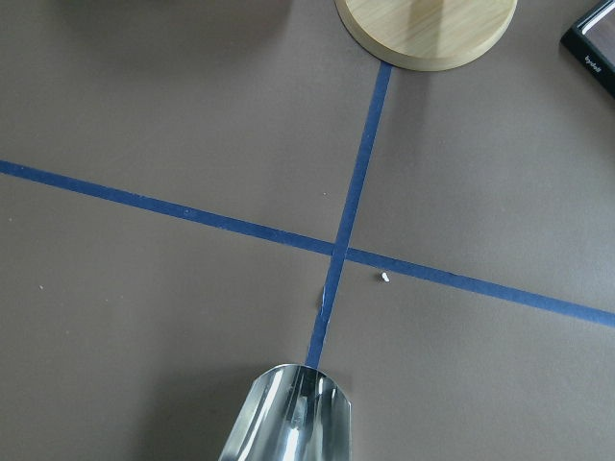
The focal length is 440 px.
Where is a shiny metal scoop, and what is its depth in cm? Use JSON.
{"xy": [293, 418], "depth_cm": 31.6}
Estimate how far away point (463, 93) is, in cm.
35.8
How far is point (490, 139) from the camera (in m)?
0.35
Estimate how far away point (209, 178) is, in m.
0.35
